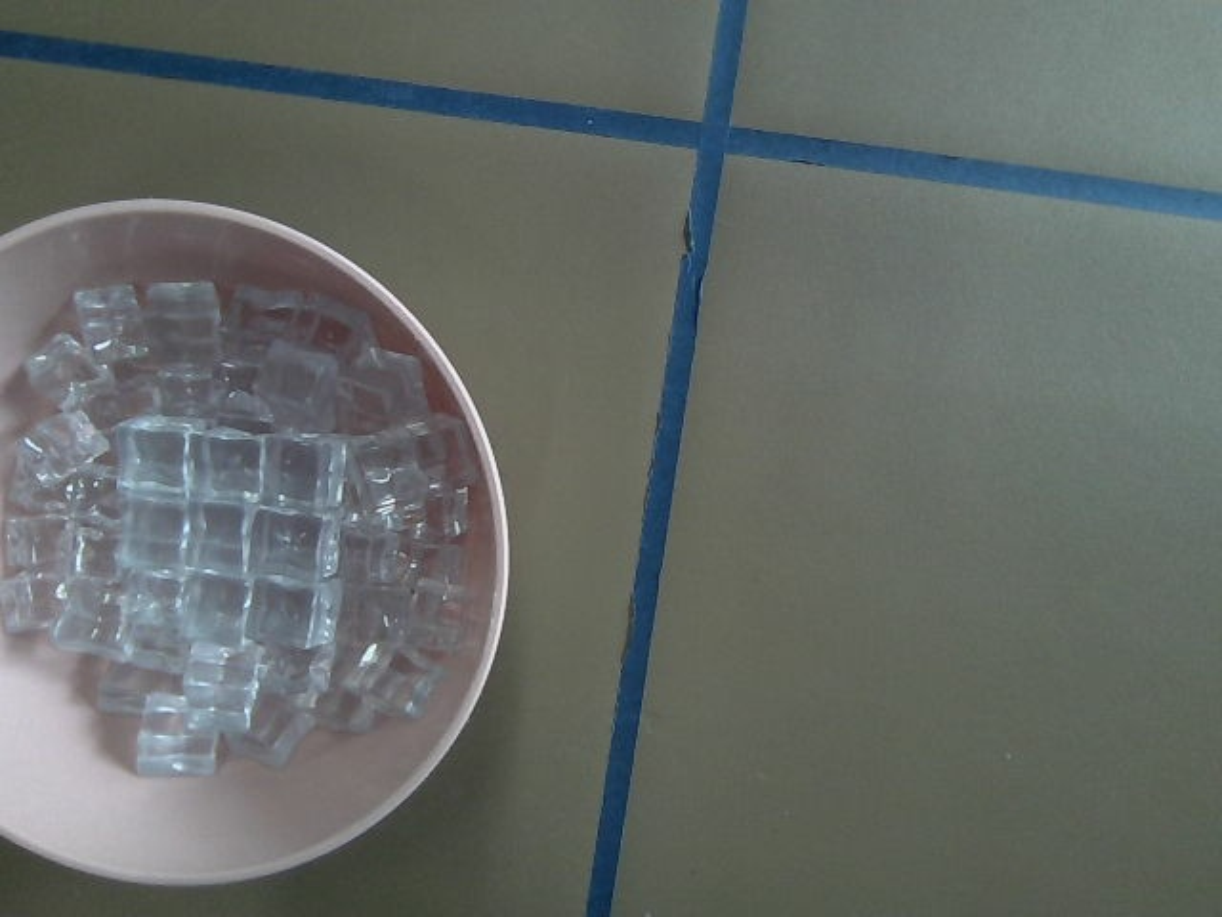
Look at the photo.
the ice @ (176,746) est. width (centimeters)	2.7
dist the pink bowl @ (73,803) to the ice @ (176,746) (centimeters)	3.3
